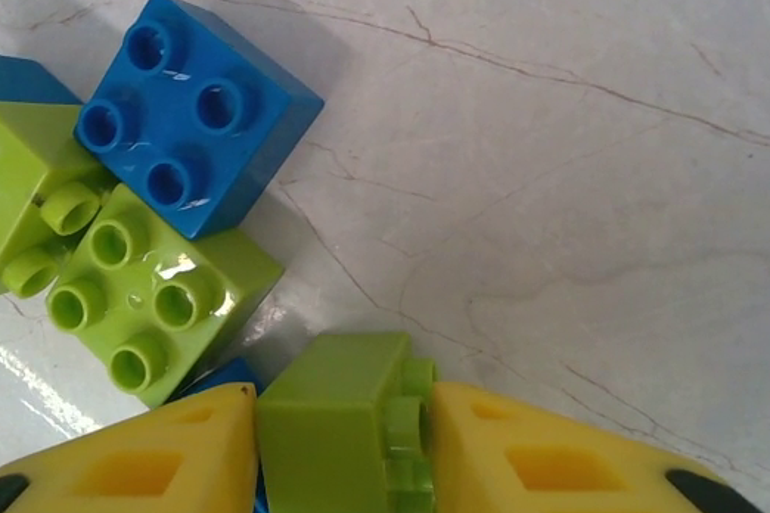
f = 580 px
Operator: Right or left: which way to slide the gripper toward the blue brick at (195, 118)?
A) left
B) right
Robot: A
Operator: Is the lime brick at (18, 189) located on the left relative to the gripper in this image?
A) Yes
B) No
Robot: A
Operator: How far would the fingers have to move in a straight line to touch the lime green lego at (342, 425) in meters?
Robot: 0.011 meters
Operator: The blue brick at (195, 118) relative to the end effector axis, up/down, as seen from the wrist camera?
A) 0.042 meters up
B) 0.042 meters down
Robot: A
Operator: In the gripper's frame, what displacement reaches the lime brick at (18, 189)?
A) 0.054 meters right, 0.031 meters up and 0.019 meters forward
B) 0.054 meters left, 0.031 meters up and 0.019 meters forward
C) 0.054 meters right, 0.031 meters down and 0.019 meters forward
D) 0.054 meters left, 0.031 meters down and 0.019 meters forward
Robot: B
